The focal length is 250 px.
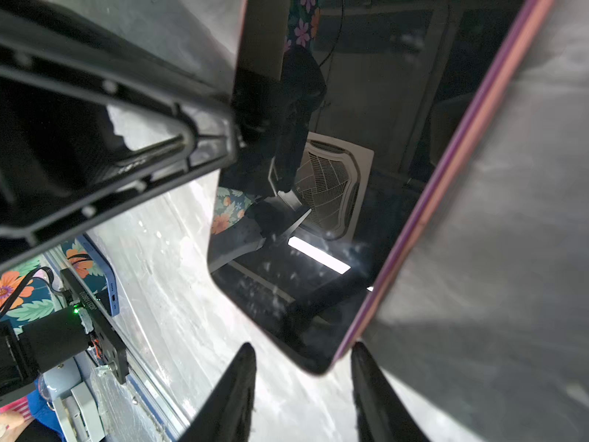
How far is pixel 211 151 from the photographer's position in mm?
71

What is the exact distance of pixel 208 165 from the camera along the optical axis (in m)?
0.073

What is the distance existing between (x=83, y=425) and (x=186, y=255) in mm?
697

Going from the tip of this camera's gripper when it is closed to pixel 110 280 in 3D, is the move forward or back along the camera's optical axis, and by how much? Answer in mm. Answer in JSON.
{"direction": "forward", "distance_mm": 178}

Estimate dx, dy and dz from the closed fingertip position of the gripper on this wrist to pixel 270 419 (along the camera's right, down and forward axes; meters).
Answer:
(-0.016, 0.068, 0.062)

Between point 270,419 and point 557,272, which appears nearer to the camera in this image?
point 557,272

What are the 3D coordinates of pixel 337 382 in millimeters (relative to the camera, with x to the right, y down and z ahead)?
(20, 68, 114)

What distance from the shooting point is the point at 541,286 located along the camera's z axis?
61mm

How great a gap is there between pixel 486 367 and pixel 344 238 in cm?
5.5

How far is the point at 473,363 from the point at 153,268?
0.215 m

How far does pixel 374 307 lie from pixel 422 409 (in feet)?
0.145

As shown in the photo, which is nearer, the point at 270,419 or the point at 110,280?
the point at 270,419

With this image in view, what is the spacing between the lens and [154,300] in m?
0.223

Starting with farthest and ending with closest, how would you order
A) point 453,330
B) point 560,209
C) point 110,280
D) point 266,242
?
point 110,280 → point 266,242 → point 453,330 → point 560,209

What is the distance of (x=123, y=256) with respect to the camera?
0.243m

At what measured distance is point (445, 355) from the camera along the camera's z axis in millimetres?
81

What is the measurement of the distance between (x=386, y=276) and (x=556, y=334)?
42 millimetres

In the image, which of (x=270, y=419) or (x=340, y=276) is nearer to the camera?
(x=340, y=276)

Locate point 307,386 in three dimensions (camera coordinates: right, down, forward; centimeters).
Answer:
(0.7, 7.8, 12.7)

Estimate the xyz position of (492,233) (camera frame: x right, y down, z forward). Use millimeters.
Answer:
(52, 3, 64)

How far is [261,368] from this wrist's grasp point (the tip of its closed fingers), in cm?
6.5

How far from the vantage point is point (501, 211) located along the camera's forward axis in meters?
0.062

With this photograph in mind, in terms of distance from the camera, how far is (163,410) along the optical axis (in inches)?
11.42

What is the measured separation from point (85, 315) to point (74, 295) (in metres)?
0.064

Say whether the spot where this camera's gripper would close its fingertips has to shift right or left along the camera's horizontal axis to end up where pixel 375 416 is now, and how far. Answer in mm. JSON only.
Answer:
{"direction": "right", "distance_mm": 19}

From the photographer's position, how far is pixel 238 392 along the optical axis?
7.6 cm

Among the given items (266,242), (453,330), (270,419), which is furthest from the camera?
(270,419)
